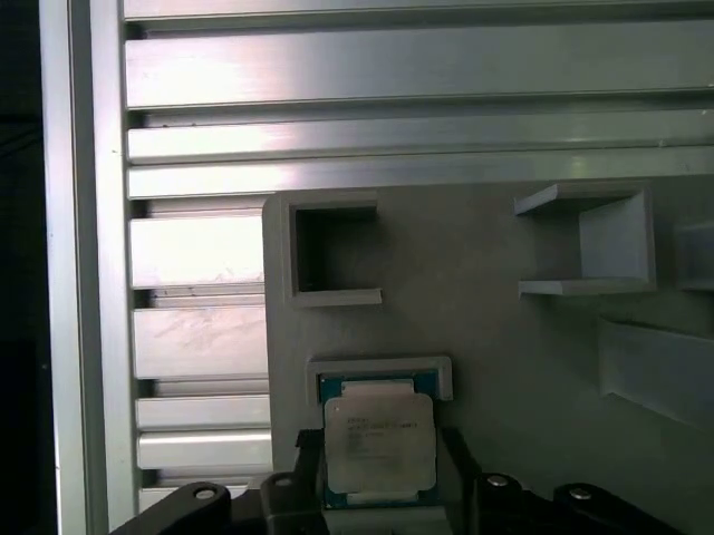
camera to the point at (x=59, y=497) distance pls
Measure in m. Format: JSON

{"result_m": 0.194}

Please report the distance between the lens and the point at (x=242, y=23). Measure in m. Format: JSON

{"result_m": 0.198}

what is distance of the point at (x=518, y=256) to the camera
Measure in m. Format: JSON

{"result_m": 0.188}

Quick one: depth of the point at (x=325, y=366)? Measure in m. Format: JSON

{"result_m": 0.177}

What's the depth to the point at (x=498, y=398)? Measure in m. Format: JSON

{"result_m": 0.187}

